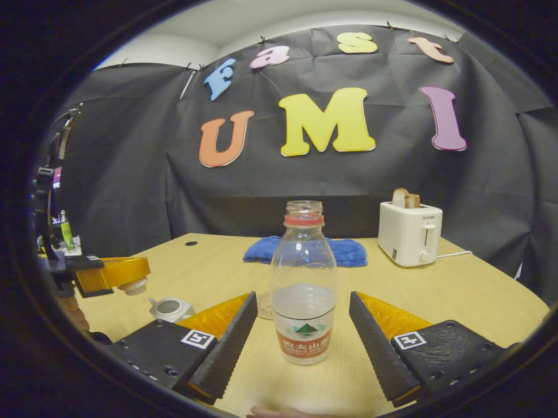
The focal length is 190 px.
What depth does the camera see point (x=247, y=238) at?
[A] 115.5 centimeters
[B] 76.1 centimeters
[B]
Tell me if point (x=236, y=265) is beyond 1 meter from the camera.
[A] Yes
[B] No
[B]
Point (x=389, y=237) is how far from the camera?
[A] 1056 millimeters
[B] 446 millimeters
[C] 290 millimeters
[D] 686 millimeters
[B]
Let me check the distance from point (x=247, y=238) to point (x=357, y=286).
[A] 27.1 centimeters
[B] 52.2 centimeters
[B]
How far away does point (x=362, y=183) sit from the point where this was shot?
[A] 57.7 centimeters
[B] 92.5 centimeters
[A]
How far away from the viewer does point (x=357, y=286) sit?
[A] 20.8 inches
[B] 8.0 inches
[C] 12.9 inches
[C]
